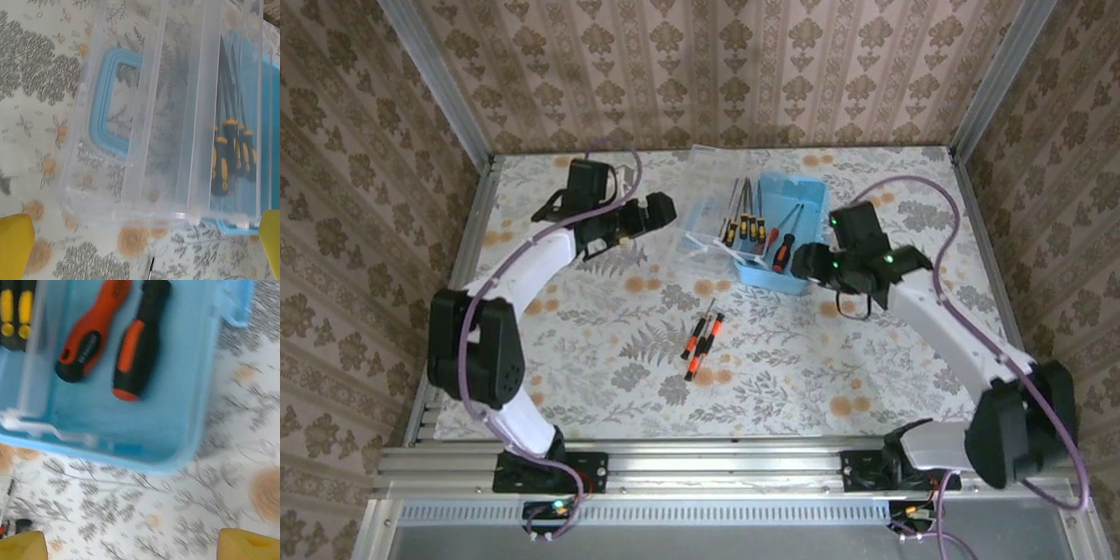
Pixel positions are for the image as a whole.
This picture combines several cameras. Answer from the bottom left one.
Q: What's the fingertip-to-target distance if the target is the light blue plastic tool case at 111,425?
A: Something like 17 cm.
